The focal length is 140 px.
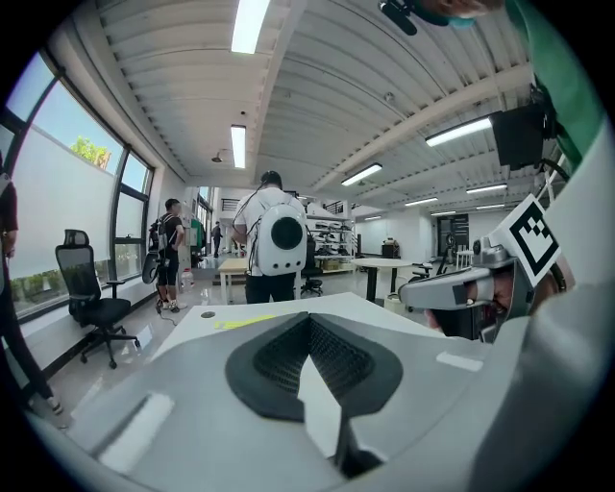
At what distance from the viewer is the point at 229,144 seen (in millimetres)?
2219

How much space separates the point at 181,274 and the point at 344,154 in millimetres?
4092

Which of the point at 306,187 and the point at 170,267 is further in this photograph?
the point at 306,187

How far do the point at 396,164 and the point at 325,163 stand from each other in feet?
5.475

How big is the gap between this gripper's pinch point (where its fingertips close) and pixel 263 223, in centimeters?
72.8

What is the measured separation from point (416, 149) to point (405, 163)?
1.963 feet

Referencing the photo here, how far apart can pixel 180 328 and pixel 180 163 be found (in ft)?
12.997

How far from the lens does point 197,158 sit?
8.103 ft

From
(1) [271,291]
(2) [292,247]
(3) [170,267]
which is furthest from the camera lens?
(3) [170,267]

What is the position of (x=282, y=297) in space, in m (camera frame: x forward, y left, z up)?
(1.074, 0.177, -0.418)

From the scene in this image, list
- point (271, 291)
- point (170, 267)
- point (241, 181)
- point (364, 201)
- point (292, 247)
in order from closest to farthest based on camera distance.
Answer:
1. point (292, 247)
2. point (271, 291)
3. point (170, 267)
4. point (241, 181)
5. point (364, 201)

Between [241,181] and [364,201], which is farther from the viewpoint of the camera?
[364,201]

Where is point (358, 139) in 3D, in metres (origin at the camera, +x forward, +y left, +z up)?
(2.134, -0.946, 1.822)

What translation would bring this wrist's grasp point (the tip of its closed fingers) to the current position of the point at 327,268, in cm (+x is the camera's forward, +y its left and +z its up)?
(411.5, -65.2, -69.1)

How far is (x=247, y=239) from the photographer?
0.953 m

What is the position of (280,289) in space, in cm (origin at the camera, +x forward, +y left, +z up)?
(104.5, 18.5, -34.6)

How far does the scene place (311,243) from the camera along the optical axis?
301.9cm

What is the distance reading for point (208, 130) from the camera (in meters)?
1.729

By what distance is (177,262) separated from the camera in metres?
1.680

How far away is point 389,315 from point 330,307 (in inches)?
9.74

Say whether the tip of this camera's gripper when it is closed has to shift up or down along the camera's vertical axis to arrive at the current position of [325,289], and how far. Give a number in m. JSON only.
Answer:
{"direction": "down", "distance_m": 0.965}

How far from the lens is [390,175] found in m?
3.341

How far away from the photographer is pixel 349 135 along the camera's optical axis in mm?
2033

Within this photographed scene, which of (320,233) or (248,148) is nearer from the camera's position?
(248,148)

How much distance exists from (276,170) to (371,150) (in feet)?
7.461

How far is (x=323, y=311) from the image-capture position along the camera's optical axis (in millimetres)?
550

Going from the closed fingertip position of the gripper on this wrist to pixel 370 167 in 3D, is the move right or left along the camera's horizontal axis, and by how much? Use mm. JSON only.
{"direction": "right", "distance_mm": 1253}
